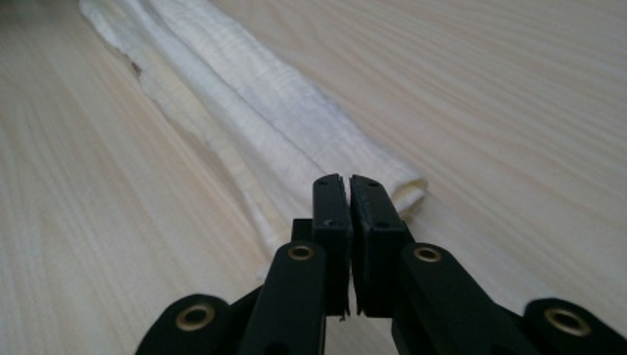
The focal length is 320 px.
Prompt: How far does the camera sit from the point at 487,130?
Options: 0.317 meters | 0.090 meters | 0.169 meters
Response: 0.169 meters

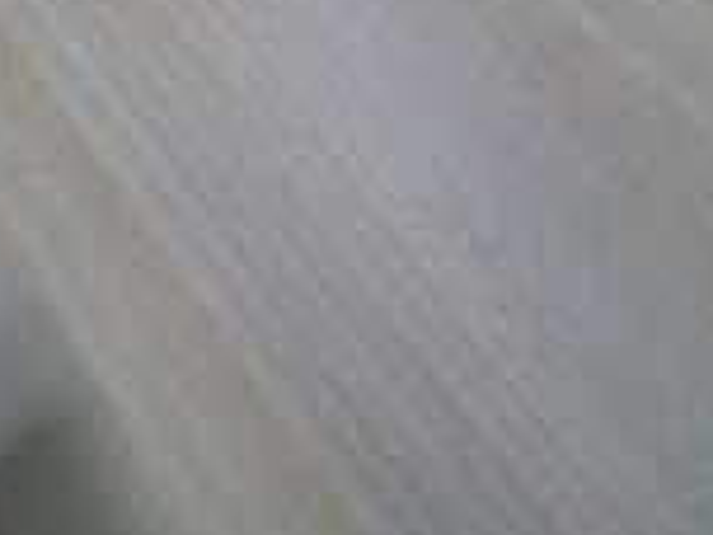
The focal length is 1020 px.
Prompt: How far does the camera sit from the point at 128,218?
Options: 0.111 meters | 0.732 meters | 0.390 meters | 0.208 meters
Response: 0.111 meters

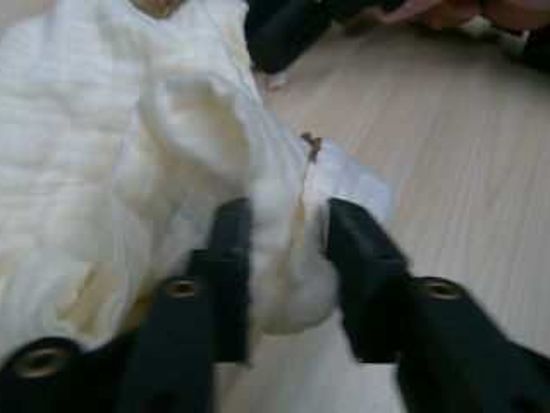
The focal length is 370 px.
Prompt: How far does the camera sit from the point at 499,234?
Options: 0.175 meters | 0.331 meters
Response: 0.175 meters

